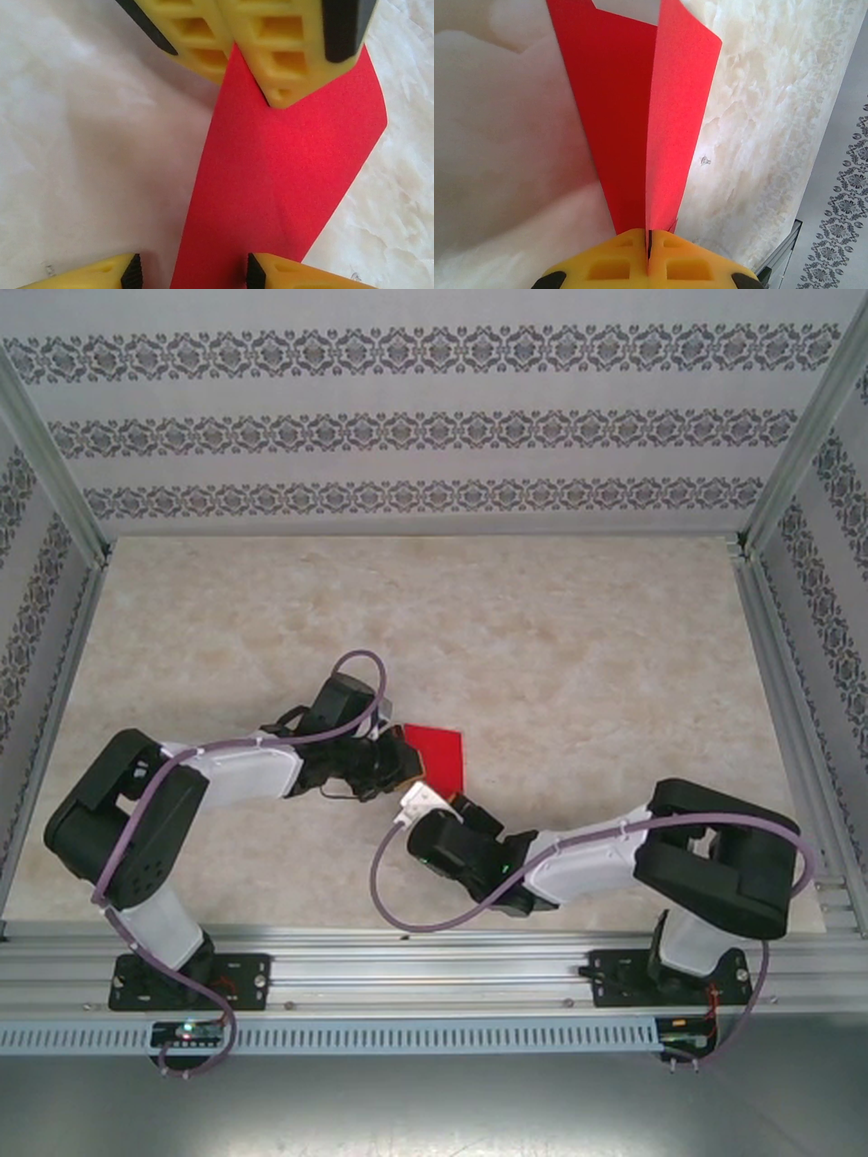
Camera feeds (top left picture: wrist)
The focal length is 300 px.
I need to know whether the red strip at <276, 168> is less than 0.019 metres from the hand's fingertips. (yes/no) no
